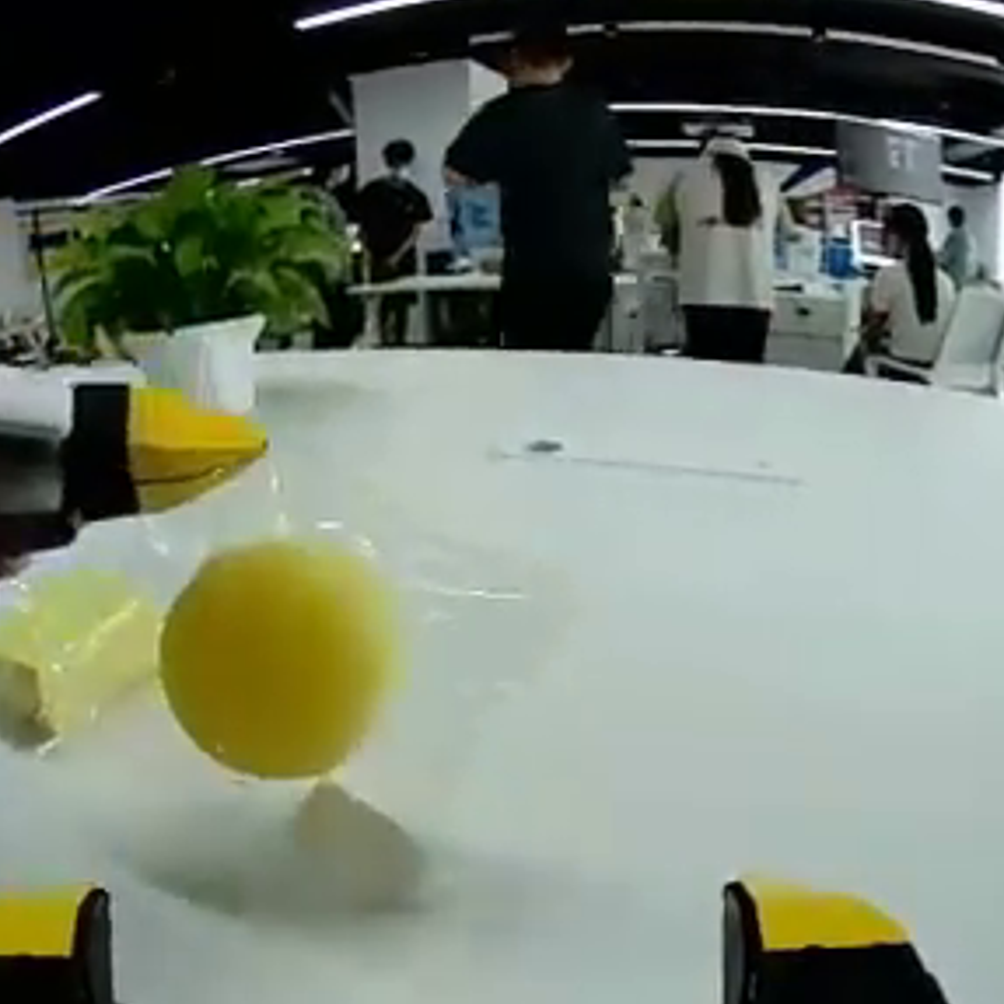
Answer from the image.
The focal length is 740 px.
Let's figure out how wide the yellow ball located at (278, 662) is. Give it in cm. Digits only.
7.7

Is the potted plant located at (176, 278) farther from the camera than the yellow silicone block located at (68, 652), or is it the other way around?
potted plant

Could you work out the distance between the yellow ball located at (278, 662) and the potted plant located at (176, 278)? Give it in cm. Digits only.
69.7

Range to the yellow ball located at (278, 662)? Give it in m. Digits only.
0.227

